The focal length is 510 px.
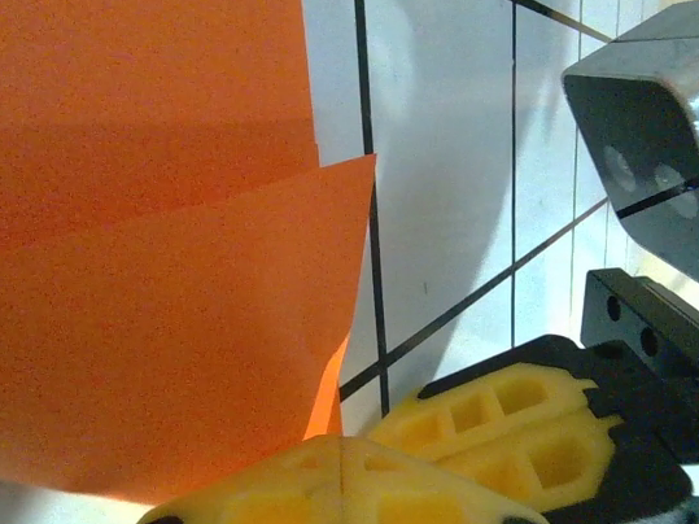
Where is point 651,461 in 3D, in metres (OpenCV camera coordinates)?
(0.050, 0.033, 0.086)

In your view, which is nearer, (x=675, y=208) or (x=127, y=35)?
(x=127, y=35)

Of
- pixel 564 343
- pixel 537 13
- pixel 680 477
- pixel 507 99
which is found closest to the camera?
pixel 680 477

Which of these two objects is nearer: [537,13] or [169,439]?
[169,439]

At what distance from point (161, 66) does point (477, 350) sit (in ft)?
0.483

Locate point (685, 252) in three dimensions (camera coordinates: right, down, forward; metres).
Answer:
(0.064, -0.002, 0.099)

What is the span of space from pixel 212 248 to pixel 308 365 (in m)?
0.034

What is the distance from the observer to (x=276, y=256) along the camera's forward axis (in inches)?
3.47

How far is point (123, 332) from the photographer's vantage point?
6.8 centimetres

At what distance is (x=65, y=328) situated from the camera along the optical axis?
0.062 meters

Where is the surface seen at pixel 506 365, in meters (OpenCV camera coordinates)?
(0.037, 0.024, 0.121)

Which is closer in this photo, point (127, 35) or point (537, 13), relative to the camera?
point (127, 35)

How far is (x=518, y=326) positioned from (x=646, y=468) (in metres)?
0.139

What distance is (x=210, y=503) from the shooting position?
6.6 centimetres

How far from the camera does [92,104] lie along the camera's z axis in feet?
0.215

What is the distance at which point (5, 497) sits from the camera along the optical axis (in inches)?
2.38

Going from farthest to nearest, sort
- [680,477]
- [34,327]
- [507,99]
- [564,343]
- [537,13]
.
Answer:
[537,13] > [507,99] > [564,343] > [680,477] > [34,327]

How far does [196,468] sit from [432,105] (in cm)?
10.9

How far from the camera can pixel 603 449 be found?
9.2cm

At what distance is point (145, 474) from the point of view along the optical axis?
0.074 metres

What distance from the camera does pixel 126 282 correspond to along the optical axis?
67 millimetres
